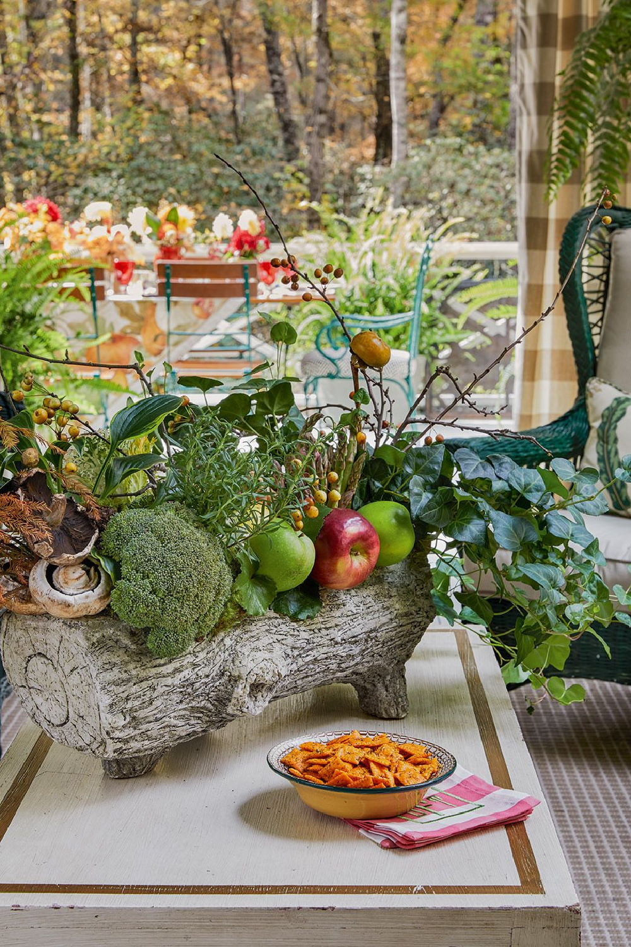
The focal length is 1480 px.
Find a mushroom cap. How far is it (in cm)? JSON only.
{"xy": [69, 589], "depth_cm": 150.9}
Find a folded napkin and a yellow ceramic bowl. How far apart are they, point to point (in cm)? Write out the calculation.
Folded napkin: at (449, 814), depth ≈ 151.6 cm
Yellow ceramic bowl: at (360, 797), depth ≈ 149.3 cm
Offset in the image plane ≈ 9.5 cm
Depth offset = 151.6 - 149.3 = 2.3 cm
Straight-line distance = √(offset in the image plane² + depth offset²) = √(9.5² + 2.3²) = 9.8 cm
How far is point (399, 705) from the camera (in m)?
1.801
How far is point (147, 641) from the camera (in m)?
1.512
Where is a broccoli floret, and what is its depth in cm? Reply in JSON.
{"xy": [166, 576], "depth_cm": 150.2}
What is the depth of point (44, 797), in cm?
158.7
